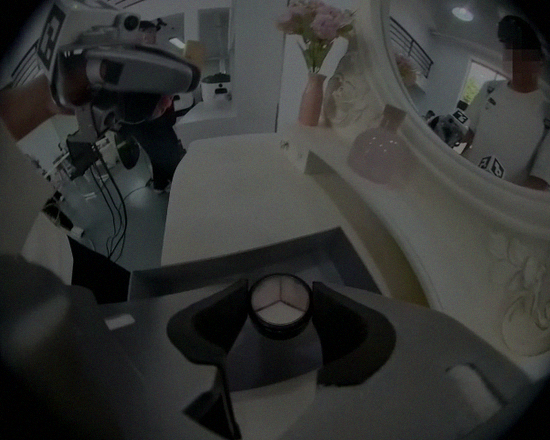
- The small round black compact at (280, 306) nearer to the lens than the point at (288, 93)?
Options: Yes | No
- Yes
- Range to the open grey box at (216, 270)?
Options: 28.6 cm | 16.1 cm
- 16.1 cm
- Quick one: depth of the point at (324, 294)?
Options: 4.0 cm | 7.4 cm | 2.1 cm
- 7.4 cm
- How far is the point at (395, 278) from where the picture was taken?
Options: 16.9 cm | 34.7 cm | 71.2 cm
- 16.9 cm
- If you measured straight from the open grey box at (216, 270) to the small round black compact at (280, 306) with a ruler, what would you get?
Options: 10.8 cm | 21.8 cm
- 10.8 cm
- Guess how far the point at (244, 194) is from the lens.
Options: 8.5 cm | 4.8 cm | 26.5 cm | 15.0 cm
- 26.5 cm
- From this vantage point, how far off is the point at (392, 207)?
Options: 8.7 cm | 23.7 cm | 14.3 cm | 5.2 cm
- 14.3 cm
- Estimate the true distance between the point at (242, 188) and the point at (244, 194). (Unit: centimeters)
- 1.7 cm
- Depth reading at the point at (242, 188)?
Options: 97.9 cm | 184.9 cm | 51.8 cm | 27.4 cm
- 27.4 cm
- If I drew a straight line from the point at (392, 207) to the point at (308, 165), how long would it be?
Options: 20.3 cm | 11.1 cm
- 20.3 cm
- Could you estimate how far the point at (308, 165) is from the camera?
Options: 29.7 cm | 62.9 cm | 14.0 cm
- 29.7 cm
